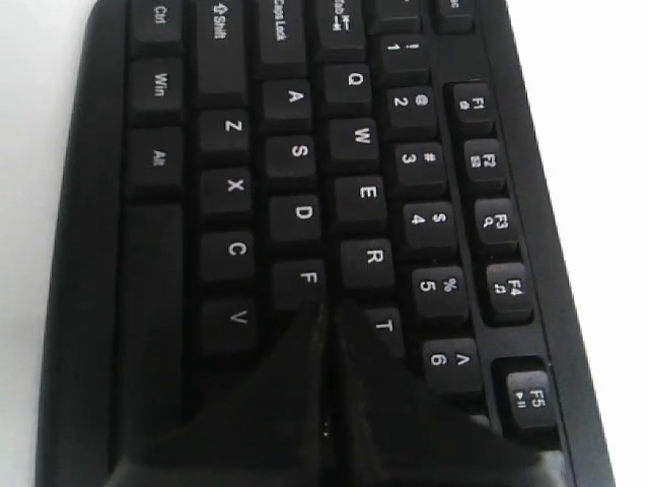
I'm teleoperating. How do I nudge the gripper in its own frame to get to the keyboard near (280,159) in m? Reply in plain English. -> About 0.014 m to the left, 0.040 m up and 0.042 m forward.
